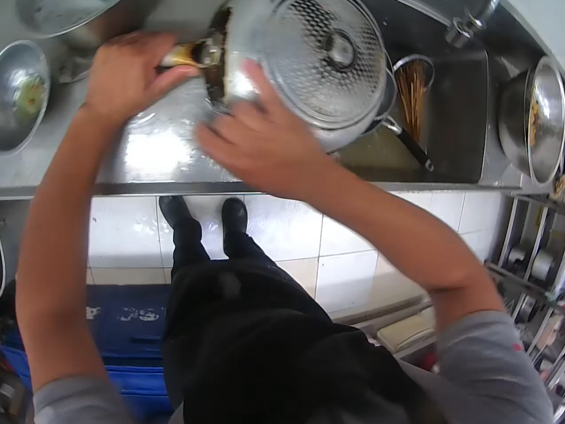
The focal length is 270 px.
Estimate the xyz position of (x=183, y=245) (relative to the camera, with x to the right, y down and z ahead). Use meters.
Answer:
(-0.389, 0.132, 1.019)

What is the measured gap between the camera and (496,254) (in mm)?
2091

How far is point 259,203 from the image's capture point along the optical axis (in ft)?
4.376

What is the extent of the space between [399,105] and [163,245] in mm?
1146

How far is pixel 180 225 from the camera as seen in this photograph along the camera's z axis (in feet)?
3.579

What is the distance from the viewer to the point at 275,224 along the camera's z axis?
137.4cm

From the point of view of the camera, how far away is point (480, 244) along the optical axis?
6.805ft

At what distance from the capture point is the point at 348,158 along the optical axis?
27.05 inches

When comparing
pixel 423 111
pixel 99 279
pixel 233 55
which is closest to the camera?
pixel 233 55

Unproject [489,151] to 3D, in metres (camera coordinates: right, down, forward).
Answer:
(0.527, -0.150, 0.539)

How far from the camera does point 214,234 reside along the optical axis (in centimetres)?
125.5

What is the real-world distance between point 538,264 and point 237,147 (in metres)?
2.843

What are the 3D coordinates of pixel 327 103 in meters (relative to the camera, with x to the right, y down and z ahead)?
(0.051, -0.126, 0.296)

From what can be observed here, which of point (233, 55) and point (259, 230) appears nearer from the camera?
point (233, 55)

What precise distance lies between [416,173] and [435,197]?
129.7cm

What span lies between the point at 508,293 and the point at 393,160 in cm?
233.9

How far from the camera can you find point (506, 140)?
1.621ft

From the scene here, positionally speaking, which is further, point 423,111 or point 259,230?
point 259,230

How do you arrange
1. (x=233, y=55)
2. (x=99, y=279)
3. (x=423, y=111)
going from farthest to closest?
(x=99, y=279)
(x=423, y=111)
(x=233, y=55)

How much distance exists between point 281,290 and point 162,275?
910 mm

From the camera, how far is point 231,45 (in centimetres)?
24.8

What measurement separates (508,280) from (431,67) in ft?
7.757
